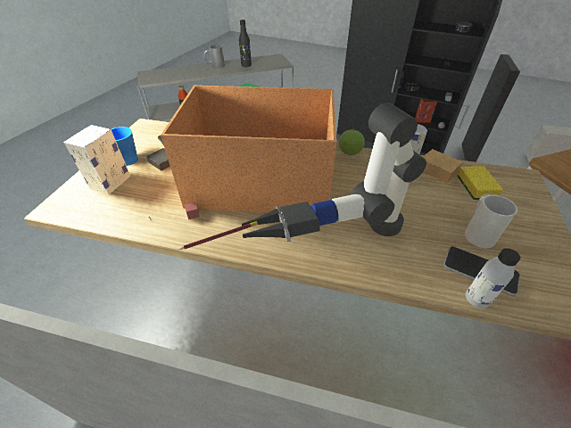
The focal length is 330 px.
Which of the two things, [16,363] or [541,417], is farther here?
[541,417]

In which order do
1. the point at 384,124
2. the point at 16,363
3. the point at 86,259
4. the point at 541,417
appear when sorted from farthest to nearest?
the point at 86,259, the point at 541,417, the point at 16,363, the point at 384,124

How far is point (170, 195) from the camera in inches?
35.39

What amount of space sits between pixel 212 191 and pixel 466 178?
692mm

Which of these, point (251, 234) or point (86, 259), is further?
point (86, 259)

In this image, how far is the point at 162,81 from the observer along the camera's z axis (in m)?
1.740

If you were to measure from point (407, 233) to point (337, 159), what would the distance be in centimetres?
34.0

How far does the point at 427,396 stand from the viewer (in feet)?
4.012

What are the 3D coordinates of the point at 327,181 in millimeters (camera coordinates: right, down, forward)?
(99, -76, 760)

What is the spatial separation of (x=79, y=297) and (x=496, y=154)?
8.989ft

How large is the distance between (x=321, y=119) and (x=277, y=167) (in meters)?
0.275

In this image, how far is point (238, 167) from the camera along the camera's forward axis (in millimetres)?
752

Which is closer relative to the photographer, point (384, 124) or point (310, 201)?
point (384, 124)

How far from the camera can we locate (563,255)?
2.440 feet

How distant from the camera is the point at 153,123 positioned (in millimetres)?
1183

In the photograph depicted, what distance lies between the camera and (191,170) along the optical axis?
2.526 feet

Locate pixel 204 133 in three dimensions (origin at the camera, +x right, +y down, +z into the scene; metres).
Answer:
(-0.245, -0.245, 0.988)

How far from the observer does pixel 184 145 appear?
0.722 m

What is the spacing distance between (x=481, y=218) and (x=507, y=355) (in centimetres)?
95.4

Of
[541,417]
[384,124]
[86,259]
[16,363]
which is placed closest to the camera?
[384,124]

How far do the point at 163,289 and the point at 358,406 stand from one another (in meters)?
1.368

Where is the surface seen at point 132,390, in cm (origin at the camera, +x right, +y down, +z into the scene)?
(-26.4, 30.4, 56.2)

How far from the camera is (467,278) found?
70.0cm
